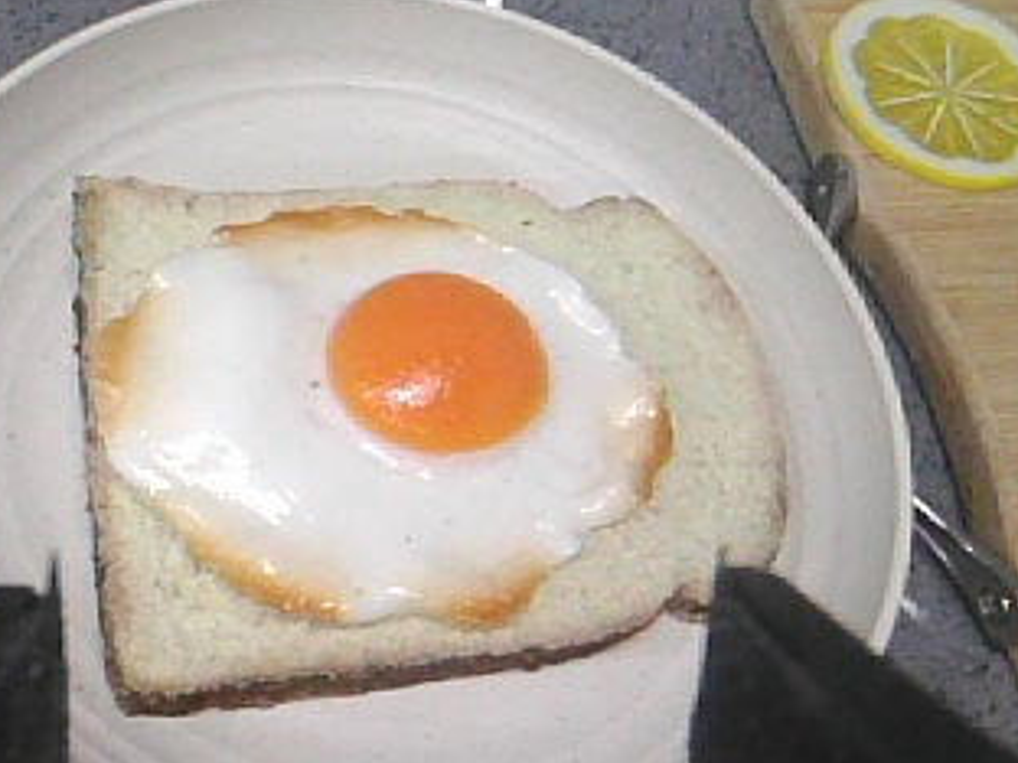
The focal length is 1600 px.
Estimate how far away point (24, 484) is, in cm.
29.6
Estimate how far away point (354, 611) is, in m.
0.274
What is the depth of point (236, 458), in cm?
28.3
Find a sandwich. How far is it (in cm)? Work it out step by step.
Location: (422, 432)
Endpoints: (85, 448), (775, 399)
Size in pixels = sqrt((775 - 85)^2 + (448 - 399)^2) = 692 px
Physical size ≈ 13.5 cm
Depth = focal length * physical size / size in pixels = 1600 * 13.5 / 692 = 31.2 cm
